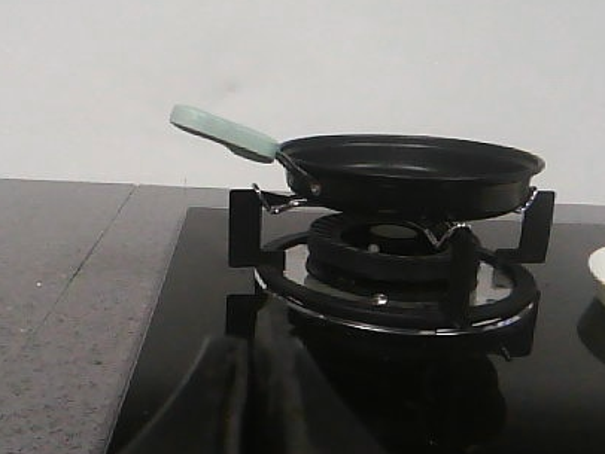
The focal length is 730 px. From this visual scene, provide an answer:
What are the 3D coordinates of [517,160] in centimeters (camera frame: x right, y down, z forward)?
(13.7, -4.3, 47.6)

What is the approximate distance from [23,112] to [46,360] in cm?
41.9

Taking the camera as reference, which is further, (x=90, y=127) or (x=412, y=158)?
(x=90, y=127)

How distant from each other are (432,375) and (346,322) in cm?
6.1

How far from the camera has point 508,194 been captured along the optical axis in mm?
412

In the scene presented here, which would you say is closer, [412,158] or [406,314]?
[406,314]

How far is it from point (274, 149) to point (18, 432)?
0.655 ft

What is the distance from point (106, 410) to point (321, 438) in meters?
0.258

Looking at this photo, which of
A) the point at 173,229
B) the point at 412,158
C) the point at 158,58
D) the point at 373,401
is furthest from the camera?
the point at 158,58

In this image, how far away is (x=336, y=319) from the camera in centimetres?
41.0

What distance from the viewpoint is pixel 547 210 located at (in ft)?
1.612

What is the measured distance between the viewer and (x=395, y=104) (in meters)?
0.732

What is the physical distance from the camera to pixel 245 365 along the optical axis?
11.0 cm

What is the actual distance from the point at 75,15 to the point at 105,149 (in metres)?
0.131

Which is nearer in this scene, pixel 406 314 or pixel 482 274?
pixel 406 314

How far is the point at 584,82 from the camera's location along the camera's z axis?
0.737 m

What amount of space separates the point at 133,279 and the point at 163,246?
76mm

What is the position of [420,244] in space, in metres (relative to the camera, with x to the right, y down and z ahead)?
(0.070, 0.011, 0.436)

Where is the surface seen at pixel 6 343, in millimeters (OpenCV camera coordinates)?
(-156, 61, 379)

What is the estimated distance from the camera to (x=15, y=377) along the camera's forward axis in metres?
0.345

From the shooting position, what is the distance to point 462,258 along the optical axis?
1.306 feet

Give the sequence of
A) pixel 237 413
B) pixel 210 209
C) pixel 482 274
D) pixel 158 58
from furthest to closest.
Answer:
1. pixel 158 58
2. pixel 210 209
3. pixel 482 274
4. pixel 237 413

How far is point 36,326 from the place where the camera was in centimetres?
39.9
